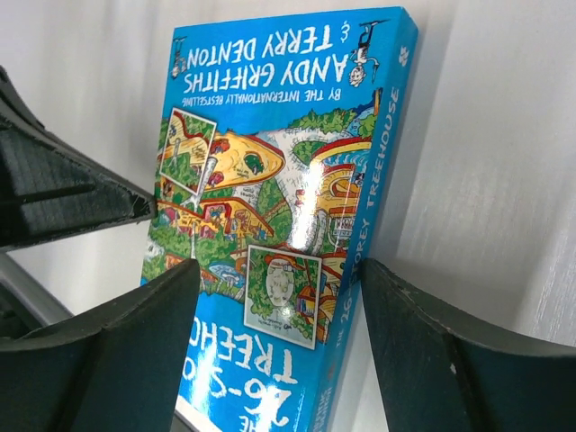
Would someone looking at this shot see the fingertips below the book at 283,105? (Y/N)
Y

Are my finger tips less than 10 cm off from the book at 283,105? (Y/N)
Y

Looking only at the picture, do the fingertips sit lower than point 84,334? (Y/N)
N

